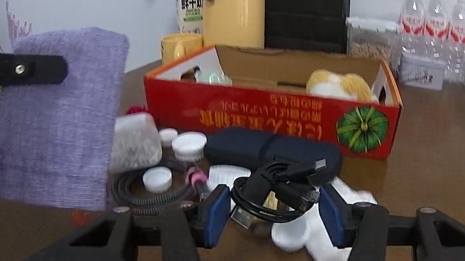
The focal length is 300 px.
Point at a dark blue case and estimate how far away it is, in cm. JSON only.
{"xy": [270, 146], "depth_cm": 29.8}
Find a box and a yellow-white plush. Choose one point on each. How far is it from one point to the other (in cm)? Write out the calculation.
Box: at (270, 114), depth ≈ 34.6 cm
Yellow-white plush: at (341, 82), depth ≈ 42.8 cm
Offset across the image ≈ 11.3 cm
Depth offset = 42.8 - 34.6 = 8.2 cm
Total distance = √(offset across the image² + depth offset²) = √(11.3² + 8.2²) = 14.0 cm
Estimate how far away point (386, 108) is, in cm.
30.7
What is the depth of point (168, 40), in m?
0.603
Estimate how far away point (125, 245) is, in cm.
6.8
